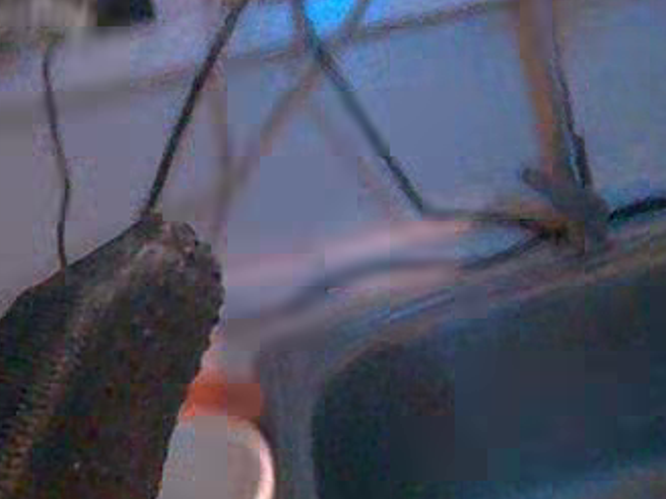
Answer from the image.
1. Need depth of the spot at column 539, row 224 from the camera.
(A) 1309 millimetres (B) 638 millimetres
B
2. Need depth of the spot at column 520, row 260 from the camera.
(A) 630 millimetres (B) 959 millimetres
A
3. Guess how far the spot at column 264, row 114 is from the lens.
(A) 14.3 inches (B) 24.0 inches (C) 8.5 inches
B
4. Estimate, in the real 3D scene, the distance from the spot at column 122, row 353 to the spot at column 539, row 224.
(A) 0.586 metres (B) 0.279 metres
A
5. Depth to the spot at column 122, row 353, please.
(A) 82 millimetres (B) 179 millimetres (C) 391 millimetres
A
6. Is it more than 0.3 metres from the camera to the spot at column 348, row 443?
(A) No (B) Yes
B
